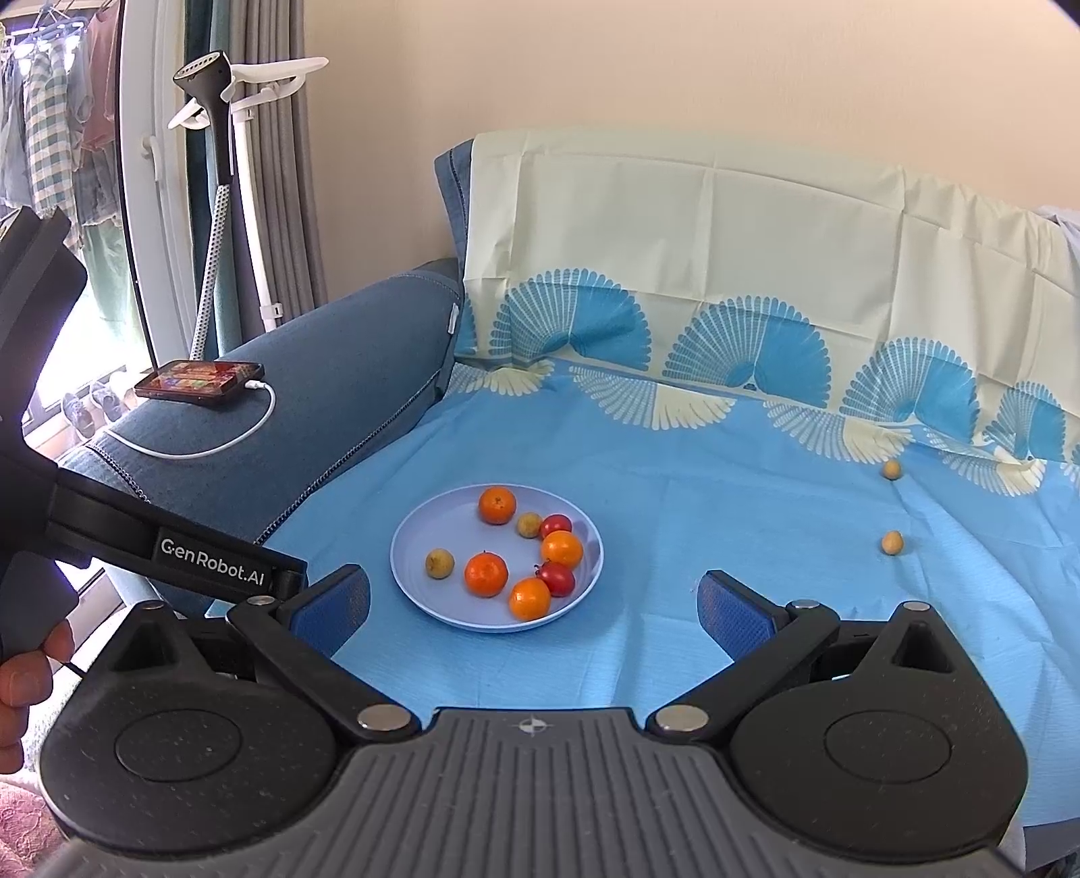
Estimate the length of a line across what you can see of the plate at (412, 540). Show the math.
Real span ~ 19.1 cm
Edges: (389, 558), (603, 558)
Span in the image = 603 - 389 = 214 px
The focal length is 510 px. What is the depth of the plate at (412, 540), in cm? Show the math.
Depth = focal length * real span / span in the image = 510 * 19.1 / 214 = 45.5 cm
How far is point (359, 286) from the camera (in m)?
1.08
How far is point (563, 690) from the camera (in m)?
0.34
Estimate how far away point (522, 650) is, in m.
0.38
